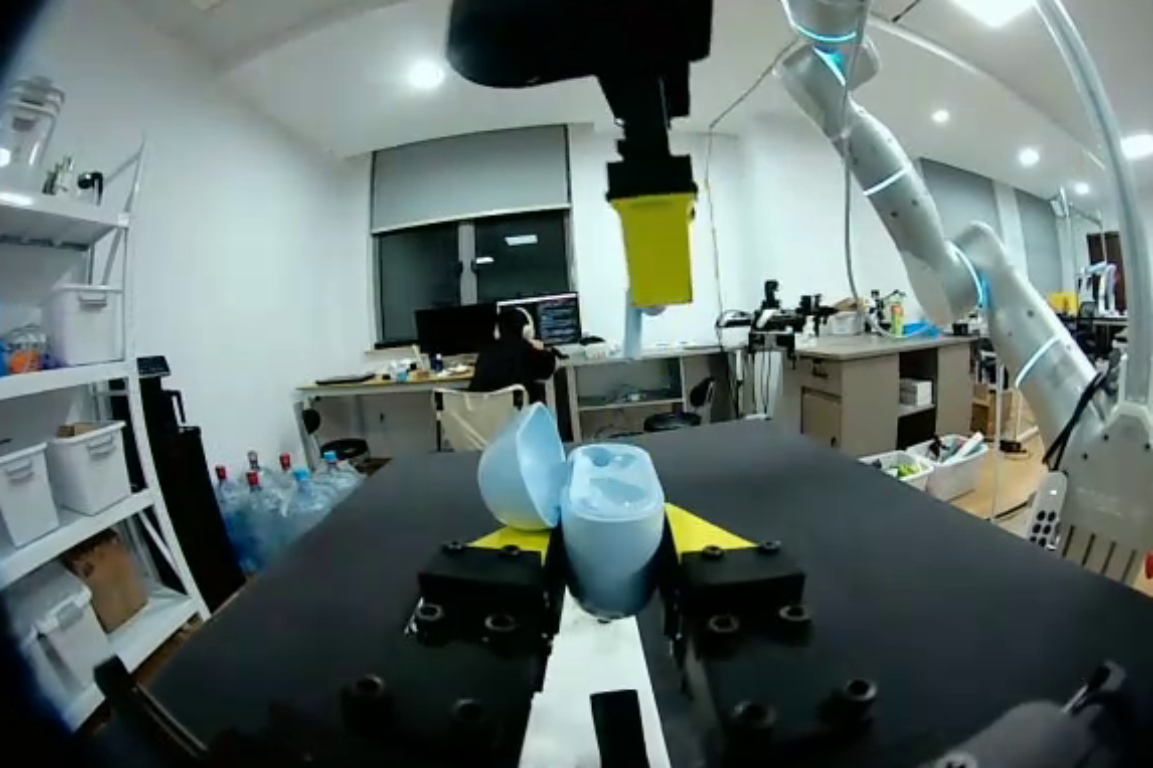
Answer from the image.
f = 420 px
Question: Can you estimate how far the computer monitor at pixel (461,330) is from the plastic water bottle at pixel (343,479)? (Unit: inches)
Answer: Approximately 48.7 inches.

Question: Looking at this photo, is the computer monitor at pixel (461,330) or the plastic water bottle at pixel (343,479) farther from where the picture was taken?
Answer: The computer monitor is further away.

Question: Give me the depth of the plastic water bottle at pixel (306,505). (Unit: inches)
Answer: I'd say 48.8 inches.

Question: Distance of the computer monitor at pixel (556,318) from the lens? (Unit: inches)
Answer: 105.1 inches, roughly.

